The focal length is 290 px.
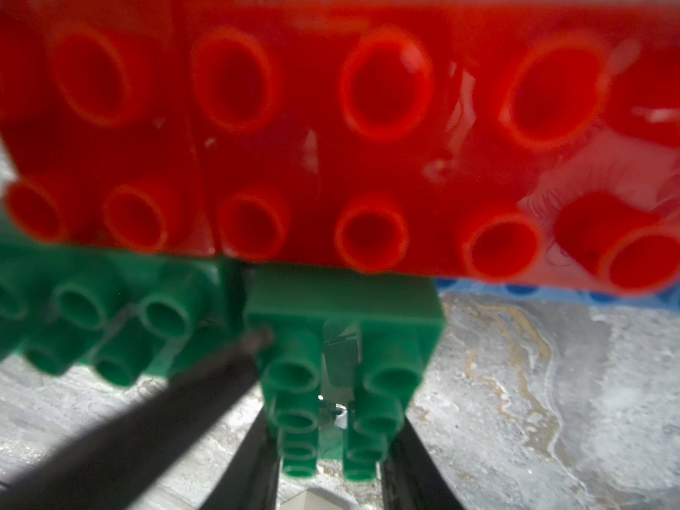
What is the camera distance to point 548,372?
107mm

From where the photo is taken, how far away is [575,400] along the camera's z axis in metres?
0.113

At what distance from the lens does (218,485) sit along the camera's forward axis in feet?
0.202

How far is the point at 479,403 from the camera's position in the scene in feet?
0.388

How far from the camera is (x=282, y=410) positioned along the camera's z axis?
0.202 ft

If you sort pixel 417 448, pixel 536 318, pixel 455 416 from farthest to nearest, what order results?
1. pixel 455 416
2. pixel 536 318
3. pixel 417 448

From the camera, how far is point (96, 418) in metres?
0.155

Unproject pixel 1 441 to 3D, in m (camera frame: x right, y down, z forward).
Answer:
(-0.225, 0.116, 0.186)

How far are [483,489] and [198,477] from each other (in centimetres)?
16.3

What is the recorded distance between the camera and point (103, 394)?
0.142 meters

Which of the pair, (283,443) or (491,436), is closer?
(283,443)

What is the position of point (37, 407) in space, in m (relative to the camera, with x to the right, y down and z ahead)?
(-0.171, 0.080, 0.158)

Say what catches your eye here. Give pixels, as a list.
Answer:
- projecting green oblong brick (344, 317)

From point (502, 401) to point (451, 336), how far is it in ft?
0.131

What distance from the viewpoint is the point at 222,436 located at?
0.492 feet

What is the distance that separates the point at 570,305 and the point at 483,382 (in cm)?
4.1

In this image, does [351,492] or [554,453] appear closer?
[554,453]
